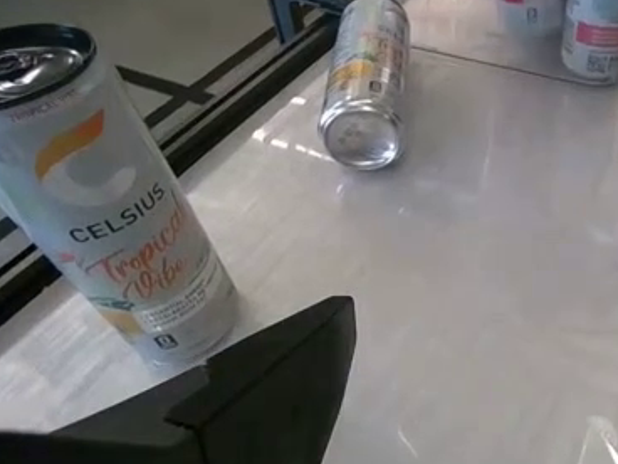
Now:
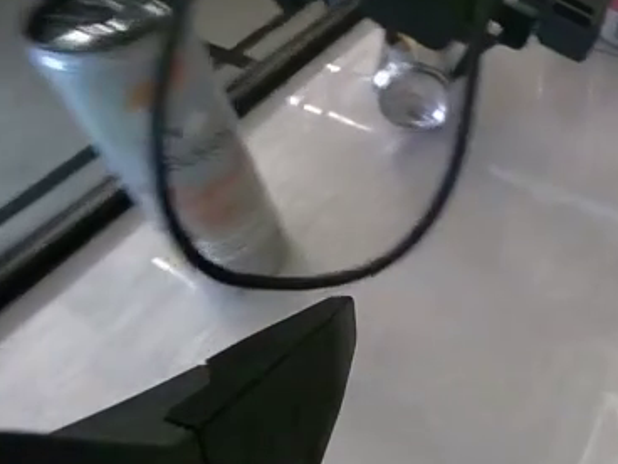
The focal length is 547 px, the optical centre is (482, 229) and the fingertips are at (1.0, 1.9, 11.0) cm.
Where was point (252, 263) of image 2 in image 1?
[199, 328]
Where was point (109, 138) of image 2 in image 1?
[23, 205]
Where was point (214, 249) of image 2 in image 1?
[155, 316]
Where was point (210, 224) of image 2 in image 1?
[148, 289]
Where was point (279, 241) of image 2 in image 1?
[228, 303]
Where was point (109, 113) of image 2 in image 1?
[20, 178]
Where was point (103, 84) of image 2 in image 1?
[8, 146]
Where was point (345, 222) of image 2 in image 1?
[298, 276]
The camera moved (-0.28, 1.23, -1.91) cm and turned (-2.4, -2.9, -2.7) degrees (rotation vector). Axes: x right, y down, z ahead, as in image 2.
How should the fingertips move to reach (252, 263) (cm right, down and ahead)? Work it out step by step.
Match in image 1: (199, 328)
Lens distortion: small
Without the rotation = (199, 328) rotated by (2.4, 2.9, 2.7) degrees = (231, 290)
Parallax in y = 290 − 263 = 27 px
Pixels from centre = 290 − 229 = 61 px
Depth = (focal length × move down − pixels from centre × move ahead) ÷ parallax = (547 × 1.23 − 61 × (-1.91)) ÷ 27 = (672.81 − (-116.51)) ÷ 27 = 789.32 ÷ 27 = 29.2 cm
Right of the camera = (x − centre x) × depth ÷ focal length = (252 − 482) × 29.2 ÷ 547 = -12.3 cm
Down from the camera = (y − centre y) × depth ÷ focal length = (263 − 229) × 29.2 ÷ 547 = 1.8 cm
Offset = (right, down, depth) − fingertips = (-12.3, 1.8, 29.2) − (1.0, 1.9, 11.0) = (-13.3, -0.1, 18.2) cm
Would the fingertips close on that exact spot? no
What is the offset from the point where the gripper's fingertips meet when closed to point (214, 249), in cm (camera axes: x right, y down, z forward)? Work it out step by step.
Match in image 1: (155, 316)
Lens distortion: small
Without the rotation = (155, 316) rotated by (2.4, 2.9, 2.7) degrees = (190, 276)
Parallax in y = 276 − 249 = 27 px
Pixels from centre = 276 − 229 = 47 px
Depth = (focal length × move down − pixels from centre × move ahead) ÷ parallax = (547 × 1.23 − 47 × (-1.91)) ÷ 27 = (672.81 − (-89.77)) ÷ 27 = 762.58 ÷ 27 = 28.2 cm
Right of the camera = (x − centre x) × depth ÷ focal length = (214 − 482) × 28.2 ÷ 547 = -13.8 cm
Down from the camera = (y − centre y) × depth ÷ focal length = (249 − 229) × 28.2 ÷ 547 = 1.0 cm
Offset = (right, down, depth) − fingertips = (-13.8, 1.0, 28.2) − (1.0, 1.9, 11.0) = (-14.8, -0.9, 17.2) cm
Would the fingertips close on that exact spot? no
